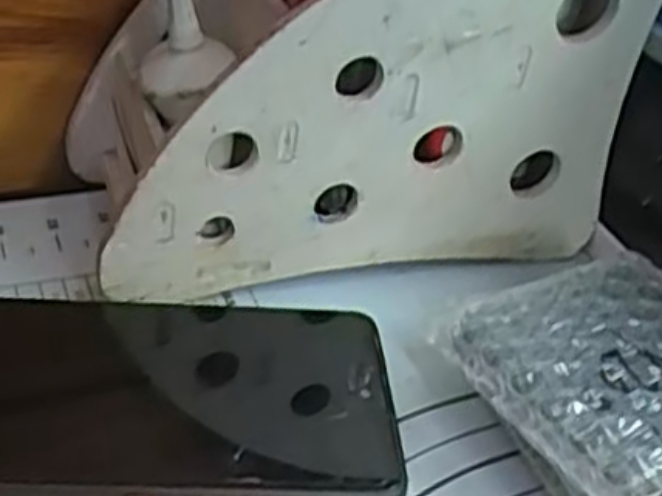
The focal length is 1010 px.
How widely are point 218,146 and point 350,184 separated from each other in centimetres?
5.0

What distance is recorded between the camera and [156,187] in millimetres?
307

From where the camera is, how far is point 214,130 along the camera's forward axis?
0.985ft

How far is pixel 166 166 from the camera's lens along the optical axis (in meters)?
0.304

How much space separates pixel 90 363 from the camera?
45.3 centimetres

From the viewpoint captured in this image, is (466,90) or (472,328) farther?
(466,90)

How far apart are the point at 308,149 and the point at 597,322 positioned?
0.100m

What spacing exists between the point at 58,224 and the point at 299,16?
129 mm

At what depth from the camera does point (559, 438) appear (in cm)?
26.4

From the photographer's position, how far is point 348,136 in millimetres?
322

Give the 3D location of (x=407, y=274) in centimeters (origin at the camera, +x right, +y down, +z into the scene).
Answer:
(2.7, 0.9, 36.9)

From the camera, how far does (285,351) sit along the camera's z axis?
369 millimetres

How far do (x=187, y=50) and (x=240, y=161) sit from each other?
39mm

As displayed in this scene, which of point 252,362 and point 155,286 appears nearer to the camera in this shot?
point 155,286

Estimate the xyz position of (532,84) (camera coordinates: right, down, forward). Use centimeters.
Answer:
(6.6, -5.4, 33.4)

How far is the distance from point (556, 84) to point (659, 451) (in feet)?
0.431

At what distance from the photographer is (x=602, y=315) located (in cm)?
29.6

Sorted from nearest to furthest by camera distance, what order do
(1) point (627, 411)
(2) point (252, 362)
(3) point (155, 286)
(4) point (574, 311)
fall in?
(1) point (627, 411)
(4) point (574, 311)
(3) point (155, 286)
(2) point (252, 362)

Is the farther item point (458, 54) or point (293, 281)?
point (293, 281)

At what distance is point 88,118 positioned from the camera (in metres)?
0.359

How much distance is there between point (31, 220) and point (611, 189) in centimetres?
21.2

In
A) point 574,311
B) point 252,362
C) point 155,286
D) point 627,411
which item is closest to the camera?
point 627,411

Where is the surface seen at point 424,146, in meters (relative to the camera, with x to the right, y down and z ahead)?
(0.031, -0.034, 0.336)
